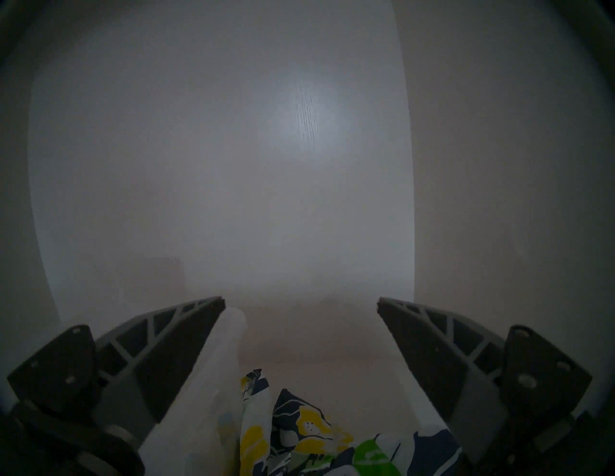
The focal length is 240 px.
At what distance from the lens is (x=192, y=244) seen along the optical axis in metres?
0.460

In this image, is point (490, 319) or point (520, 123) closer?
point (520, 123)

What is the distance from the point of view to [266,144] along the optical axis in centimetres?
41.2

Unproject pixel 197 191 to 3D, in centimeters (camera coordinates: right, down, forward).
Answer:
(-20.4, -8.3, 43.7)

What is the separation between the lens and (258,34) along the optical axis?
0.370 m

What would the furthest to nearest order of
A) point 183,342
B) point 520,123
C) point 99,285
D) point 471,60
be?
1. point 99,285
2. point 471,60
3. point 520,123
4. point 183,342

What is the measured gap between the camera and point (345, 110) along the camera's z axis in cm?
39.1

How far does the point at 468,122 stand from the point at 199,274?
516 mm

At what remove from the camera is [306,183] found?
1.386 feet

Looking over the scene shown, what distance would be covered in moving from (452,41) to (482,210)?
0.679ft

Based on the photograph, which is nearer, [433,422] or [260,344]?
[433,422]

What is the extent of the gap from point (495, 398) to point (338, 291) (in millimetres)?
426

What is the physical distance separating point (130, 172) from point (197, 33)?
303 millimetres

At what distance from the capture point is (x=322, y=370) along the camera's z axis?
0.479 meters

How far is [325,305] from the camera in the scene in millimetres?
473

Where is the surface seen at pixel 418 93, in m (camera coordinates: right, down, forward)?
(0.182, -0.225, 0.341)

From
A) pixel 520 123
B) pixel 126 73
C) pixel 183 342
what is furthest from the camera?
pixel 126 73

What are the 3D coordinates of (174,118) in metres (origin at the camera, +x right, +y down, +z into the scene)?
(-0.246, -0.221, 0.410)

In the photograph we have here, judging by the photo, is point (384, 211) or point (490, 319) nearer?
point (490, 319)

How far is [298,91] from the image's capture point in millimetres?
389

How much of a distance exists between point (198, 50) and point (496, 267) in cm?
57.7

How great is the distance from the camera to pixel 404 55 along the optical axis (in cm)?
35.1

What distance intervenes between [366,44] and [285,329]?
0.569m
